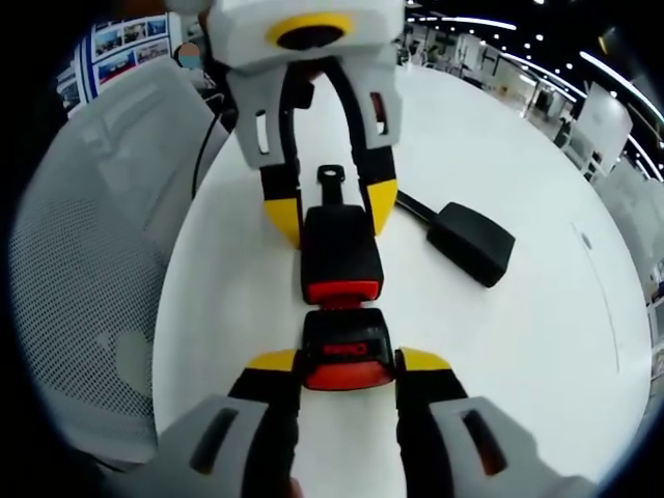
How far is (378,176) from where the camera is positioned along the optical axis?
4.99 inches

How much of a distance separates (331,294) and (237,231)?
10.4 cm

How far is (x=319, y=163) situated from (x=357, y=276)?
0.523 ft

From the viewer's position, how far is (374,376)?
0.10 metres

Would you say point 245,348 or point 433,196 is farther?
point 433,196

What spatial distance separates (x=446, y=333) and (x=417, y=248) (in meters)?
0.07

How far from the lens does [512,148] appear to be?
0.34 m

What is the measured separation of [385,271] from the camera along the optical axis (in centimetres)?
15.9

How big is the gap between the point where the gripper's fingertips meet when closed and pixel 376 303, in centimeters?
4.0

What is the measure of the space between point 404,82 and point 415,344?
77.6 centimetres

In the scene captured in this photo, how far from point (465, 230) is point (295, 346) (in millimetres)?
151

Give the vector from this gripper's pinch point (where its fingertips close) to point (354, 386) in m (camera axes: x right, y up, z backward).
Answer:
(0.004, -0.009, 0.025)

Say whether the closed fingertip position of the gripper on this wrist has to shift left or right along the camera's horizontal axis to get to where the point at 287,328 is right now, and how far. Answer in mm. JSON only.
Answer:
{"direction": "left", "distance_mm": 37}

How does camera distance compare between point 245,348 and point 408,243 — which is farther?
point 408,243

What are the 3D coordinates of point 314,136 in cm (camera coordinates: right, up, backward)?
(-3.2, 15.9, -26.8)

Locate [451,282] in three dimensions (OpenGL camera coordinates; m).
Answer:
(0.089, -0.023, -0.155)

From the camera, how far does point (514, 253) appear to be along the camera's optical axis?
0.570 ft

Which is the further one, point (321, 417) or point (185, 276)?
point (185, 276)

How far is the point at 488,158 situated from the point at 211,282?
0.42m

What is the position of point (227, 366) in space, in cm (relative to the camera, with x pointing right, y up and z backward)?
(-7.2, -7.4, -11.5)

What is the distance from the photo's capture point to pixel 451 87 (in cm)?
65.7

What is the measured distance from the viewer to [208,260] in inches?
6.20

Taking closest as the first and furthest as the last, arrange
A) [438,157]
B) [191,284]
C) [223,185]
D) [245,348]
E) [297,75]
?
1. [297,75]
2. [245,348]
3. [191,284]
4. [223,185]
5. [438,157]

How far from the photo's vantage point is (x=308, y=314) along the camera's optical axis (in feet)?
0.40

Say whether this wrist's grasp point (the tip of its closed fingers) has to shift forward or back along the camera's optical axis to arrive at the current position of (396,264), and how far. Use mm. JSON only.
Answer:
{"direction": "forward", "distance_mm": 38}

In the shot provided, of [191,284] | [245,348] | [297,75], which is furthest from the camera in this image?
[191,284]

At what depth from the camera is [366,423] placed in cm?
10.1
